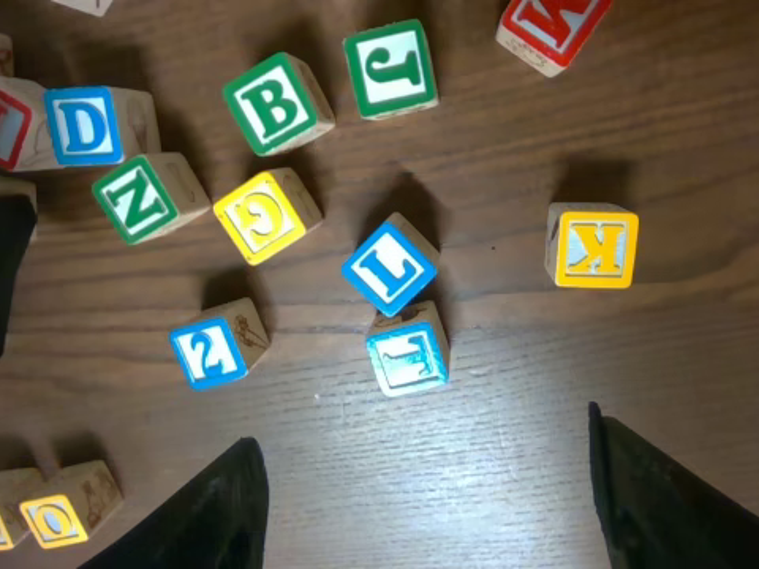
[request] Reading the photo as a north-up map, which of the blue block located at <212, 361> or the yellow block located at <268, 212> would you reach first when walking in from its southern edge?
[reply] the blue block
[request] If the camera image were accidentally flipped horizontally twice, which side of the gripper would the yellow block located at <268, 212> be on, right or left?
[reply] left
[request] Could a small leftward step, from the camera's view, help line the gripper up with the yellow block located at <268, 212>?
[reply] yes
